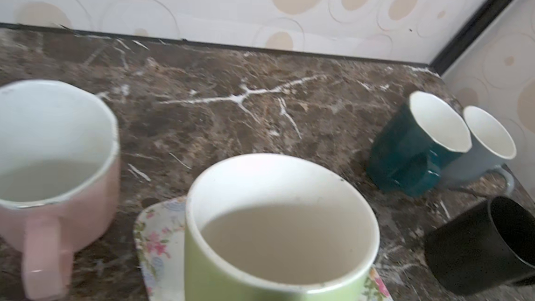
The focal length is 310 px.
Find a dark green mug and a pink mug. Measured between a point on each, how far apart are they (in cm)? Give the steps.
Dark green mug: pixel (423, 139), depth ≈ 34.0 cm
Pink mug: pixel (31, 145), depth ≈ 21.6 cm
Difference in the image plane ≈ 32.8 cm
Depth difference = 34.0 − 21.6 = 12.4 cm
Straight-line distance = √(difference in the image plane² + depth difference²) = √(32.8² + 12.4²) = 35.1 cm
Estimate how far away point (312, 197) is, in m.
0.16
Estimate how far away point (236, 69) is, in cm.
45.4
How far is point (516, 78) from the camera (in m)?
0.63
